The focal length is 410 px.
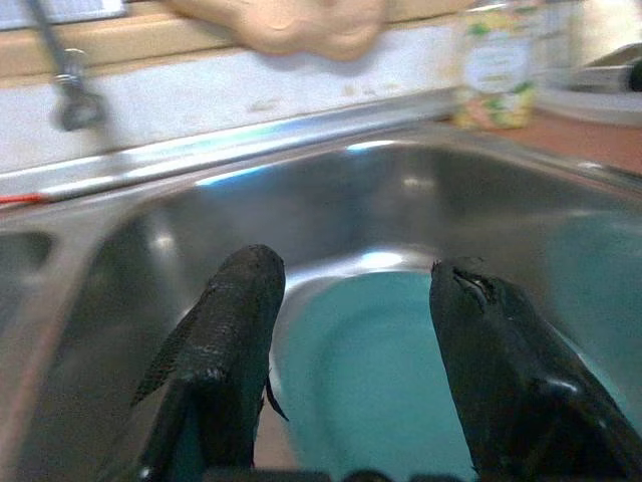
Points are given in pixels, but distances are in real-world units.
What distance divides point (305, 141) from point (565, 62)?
0.363 meters

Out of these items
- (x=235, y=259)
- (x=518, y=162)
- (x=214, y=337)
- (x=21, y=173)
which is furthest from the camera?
(x=21, y=173)

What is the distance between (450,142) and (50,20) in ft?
1.386

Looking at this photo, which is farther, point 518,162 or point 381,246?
point 381,246

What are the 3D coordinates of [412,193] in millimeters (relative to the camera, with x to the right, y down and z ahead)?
(99, -55, 451)

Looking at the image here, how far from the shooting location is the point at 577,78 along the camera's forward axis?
0.486m

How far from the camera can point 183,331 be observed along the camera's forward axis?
0.215ft

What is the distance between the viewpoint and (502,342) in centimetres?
6.6

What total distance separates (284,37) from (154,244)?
0.265 metres

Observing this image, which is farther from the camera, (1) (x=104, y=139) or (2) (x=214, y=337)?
(1) (x=104, y=139)

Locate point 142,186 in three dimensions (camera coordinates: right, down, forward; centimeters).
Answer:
(-18.9, -5.9, 42.1)

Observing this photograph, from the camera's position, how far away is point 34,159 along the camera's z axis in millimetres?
436

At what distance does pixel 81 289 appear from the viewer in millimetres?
263

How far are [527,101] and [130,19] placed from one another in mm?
432

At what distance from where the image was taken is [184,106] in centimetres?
46.1

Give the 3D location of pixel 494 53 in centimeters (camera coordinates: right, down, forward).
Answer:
(17.4, -19.4, 41.2)

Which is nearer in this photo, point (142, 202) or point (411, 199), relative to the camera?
point (142, 202)

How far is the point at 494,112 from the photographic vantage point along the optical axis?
43.7cm

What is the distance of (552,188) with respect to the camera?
0.328 meters

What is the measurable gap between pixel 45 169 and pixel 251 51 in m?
0.261

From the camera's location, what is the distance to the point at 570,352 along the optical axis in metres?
0.063

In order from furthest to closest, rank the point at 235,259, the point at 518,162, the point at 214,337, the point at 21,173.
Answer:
the point at 21,173 → the point at 518,162 → the point at 235,259 → the point at 214,337

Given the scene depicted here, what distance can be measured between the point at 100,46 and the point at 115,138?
0.306ft
